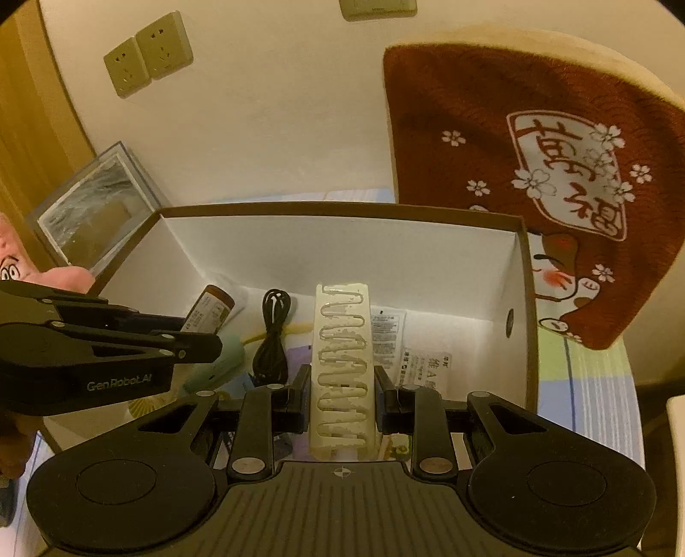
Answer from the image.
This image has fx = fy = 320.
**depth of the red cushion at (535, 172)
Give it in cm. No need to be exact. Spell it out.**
Seventeen centimetres

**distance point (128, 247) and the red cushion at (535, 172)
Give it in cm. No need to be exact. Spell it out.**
Thirty-six centimetres

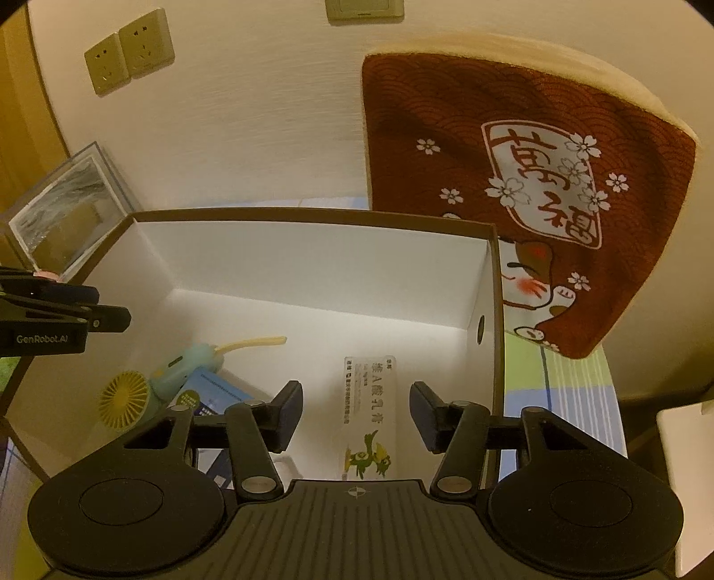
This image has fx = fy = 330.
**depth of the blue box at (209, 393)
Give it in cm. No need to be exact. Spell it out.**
Twenty-three centimetres

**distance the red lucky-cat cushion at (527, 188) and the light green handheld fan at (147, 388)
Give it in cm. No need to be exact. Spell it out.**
Thirty-three centimetres

